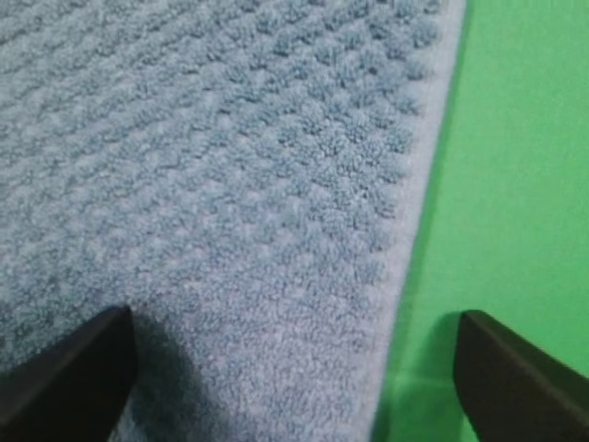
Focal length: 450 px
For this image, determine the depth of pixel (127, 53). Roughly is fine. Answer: Approximately 0.13 meters
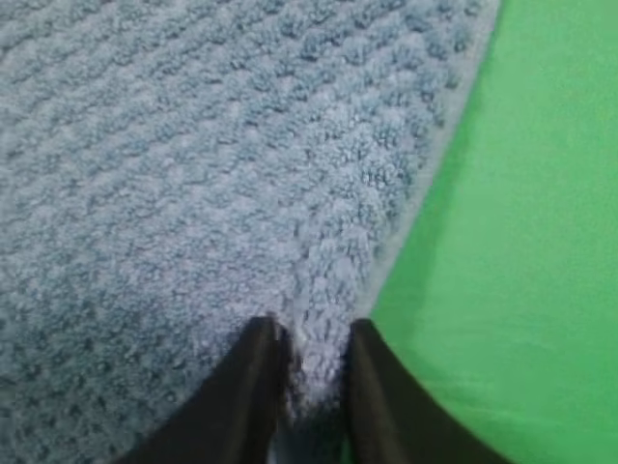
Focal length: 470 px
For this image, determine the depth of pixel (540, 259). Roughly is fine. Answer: Approximately 0.11 meters
